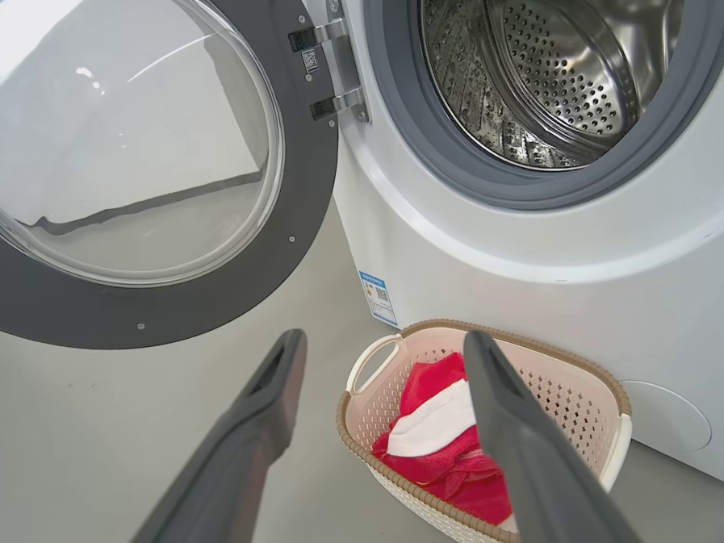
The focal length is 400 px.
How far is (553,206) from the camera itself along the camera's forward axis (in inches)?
15.03

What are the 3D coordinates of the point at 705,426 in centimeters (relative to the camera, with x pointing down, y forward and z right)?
(14.9, 36.3, 32.9)

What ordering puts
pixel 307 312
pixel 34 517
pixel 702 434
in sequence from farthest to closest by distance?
pixel 307 312
pixel 34 517
pixel 702 434

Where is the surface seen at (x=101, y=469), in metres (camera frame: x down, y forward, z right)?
(0.319, 0.633, -0.420)

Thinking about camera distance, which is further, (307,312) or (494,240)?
(307,312)

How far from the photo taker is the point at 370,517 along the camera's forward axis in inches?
18.48

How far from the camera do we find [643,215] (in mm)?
323

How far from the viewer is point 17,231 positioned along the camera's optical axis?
355 mm

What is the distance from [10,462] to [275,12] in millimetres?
862

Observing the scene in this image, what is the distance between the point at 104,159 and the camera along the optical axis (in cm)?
37.8

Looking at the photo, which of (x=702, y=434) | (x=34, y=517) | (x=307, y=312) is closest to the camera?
(x=702, y=434)

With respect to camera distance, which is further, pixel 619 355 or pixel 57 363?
pixel 57 363

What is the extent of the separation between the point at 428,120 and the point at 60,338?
0.464m

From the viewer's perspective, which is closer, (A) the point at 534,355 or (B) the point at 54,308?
(B) the point at 54,308

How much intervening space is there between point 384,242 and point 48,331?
16.19 inches

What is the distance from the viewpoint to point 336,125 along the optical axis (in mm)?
478

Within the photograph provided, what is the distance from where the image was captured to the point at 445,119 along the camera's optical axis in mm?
488

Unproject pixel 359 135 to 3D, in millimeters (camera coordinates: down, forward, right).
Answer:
(-177, 520, -3)

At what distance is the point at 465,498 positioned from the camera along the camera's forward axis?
39.2 centimetres

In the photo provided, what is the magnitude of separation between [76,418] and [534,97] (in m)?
1.007

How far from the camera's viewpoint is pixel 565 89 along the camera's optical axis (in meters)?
0.620

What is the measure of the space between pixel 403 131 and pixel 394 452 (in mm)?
360

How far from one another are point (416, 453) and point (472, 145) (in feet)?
1.185
